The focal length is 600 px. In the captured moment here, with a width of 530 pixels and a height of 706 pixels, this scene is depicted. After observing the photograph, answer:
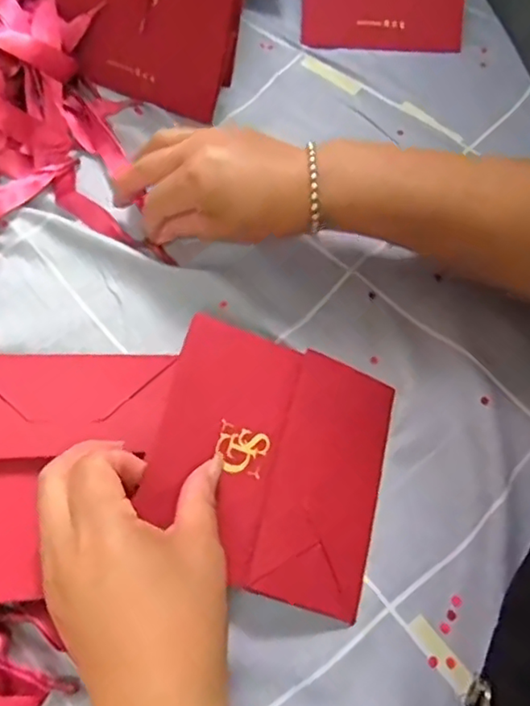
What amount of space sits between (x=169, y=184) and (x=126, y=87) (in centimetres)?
16.9

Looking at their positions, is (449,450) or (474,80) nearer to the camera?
(449,450)

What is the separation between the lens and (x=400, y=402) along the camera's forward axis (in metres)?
0.389

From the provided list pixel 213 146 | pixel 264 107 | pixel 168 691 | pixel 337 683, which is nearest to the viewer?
pixel 168 691

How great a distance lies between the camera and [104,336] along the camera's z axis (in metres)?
0.396

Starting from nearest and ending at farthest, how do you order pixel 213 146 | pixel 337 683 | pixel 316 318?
pixel 337 683 < pixel 213 146 < pixel 316 318

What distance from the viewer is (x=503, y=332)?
41.4cm

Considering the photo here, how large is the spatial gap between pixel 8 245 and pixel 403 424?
296mm

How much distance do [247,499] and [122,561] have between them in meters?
0.098

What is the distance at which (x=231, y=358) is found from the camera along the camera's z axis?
36.4cm

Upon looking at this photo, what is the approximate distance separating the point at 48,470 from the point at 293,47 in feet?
1.351

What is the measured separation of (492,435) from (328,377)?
107 mm

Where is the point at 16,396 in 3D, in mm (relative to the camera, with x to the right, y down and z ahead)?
(-145, 25, 348)

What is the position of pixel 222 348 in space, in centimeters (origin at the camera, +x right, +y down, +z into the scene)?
(-2.6, -0.3, 36.4)

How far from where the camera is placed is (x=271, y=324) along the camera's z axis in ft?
1.321

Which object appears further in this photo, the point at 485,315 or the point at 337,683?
the point at 485,315

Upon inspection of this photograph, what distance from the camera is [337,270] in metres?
0.417

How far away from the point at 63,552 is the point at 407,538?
0.655 feet

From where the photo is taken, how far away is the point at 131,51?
45.2 centimetres

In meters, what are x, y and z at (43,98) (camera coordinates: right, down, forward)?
(-0.166, -0.190, 0.431)

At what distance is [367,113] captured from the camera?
0.483 meters

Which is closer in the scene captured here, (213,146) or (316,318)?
(213,146)

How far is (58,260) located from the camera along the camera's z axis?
0.413 metres
